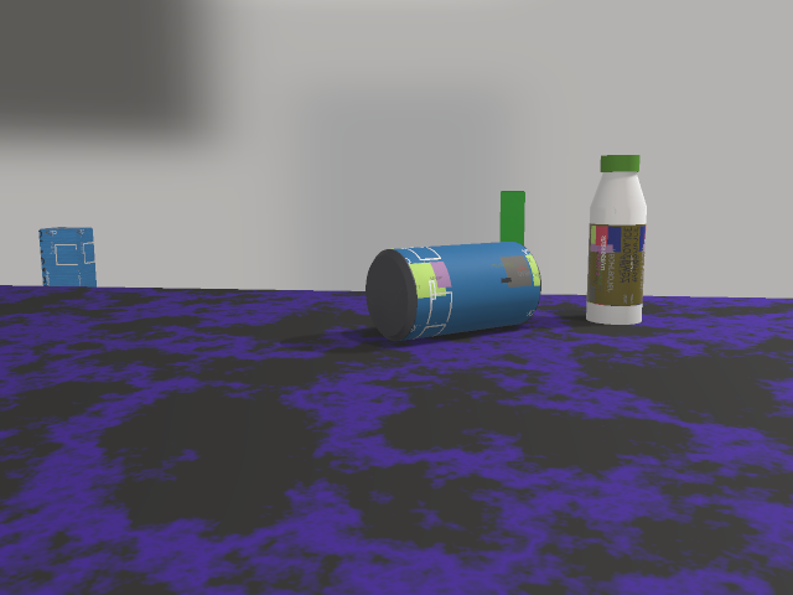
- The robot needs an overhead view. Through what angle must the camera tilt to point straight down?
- Around 81°
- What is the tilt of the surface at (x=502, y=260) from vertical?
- Around 42°
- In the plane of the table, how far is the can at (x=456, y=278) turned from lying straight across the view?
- Around 32°
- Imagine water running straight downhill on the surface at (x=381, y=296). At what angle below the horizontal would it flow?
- Around 90°
